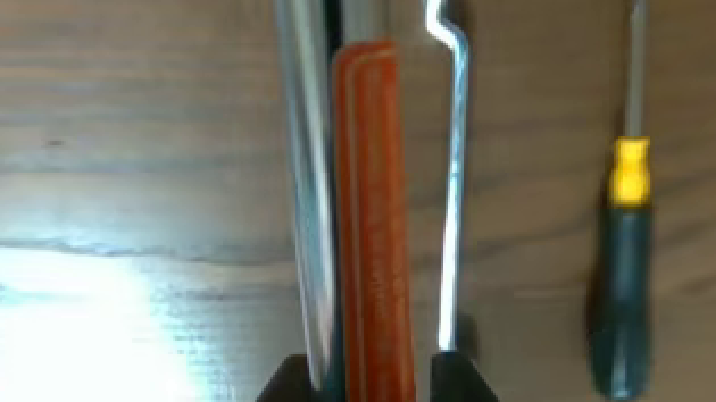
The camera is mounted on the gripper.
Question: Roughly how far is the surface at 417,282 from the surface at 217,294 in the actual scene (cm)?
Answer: around 7.2 cm

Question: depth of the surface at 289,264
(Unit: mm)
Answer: around 265 mm

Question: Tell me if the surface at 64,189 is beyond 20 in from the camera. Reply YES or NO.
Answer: NO

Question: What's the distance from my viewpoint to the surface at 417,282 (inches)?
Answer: around 10.7 in

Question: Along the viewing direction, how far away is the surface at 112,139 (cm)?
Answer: around 24.5 cm

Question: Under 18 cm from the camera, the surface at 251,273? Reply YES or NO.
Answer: NO

